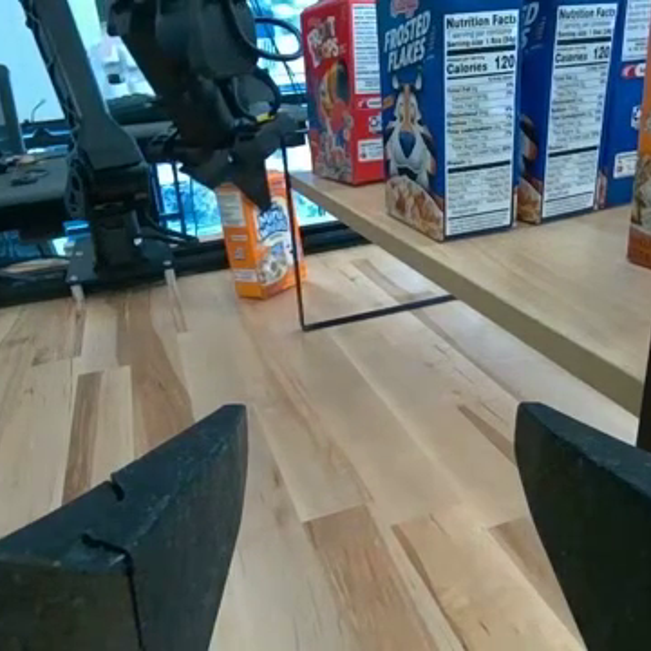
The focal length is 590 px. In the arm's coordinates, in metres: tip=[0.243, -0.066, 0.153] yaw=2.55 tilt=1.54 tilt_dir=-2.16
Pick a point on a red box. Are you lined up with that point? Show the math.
Red box: at (344, 125)
Spot straight below the gripper: below the image
Offset right in the image: about 0.002 m
Offset up in the image: about 0.351 m
Image right, in the arm's axes = (cos(yaw), sin(yaw)) = (cos(2.55), sin(2.55)) = (-0.830, 0.558)
Image up, in the arm's axes = (-sin(yaw), cos(yaw)) = (-0.558, -0.830)
Move = offset right * image right + offset up * image up = 0.002 * (-0.830, 0.558) + 0.351 * (-0.558, -0.830) = (-0.198, -0.290) m
New position = tip + move = (0.243, -0.066) + (-0.198, -0.290) = (0.045, -0.356) m
Distance to move = sqrt((-0.198)^2 + (-0.290)^2) = 0.351 m
Lined up (within 0.02 m)? 0.351 >= 0.02, so no
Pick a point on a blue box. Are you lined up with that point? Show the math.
Blue box: at (449, 38)
Spot straight below the gripper: below the image
Offset right in the image: about 0.046 m
Offset up in the image: about 0.186 m
Image right, in the arm's axes = (cos(yaw), sin(yaw)) = (cos(2.55), sin(2.55)) = (-0.830, 0.558)
Image up, in the arm's axes = (-sin(yaw), cos(yaw)) = (-0.558, -0.830)
Move = offset right * image right + offset up * image up = 0.046 * (-0.830, 0.558) + 0.186 * (-0.558, -0.830) = (-0.142, -0.129) m
New position = tip + move = (0.243, -0.066) + (-0.142, -0.129) = (0.101, -0.195) m
Distance to move = sqrt((-0.142)^2 + (-0.129)^2) = 0.192 m
Lined up (within 0.02 m)? 0.192 >= 0.02, so no
